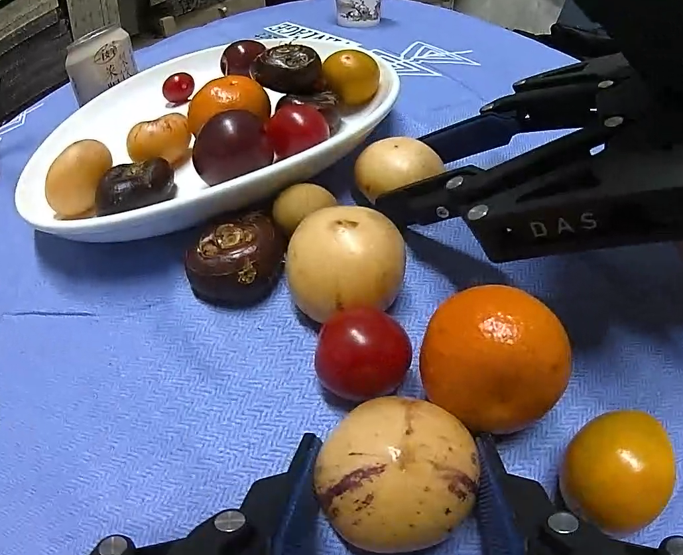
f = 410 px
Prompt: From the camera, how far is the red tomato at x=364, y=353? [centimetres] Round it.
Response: Around 12 cm.

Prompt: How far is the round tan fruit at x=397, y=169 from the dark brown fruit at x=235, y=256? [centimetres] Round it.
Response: Around 8 cm.

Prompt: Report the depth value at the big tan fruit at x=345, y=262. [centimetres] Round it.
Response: Around 13 cm.

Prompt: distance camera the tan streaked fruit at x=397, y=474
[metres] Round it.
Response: Around 0.08 m.

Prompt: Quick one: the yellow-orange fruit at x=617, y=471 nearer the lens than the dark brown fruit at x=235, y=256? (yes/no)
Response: Yes.

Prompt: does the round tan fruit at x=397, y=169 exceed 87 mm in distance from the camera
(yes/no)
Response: Yes.

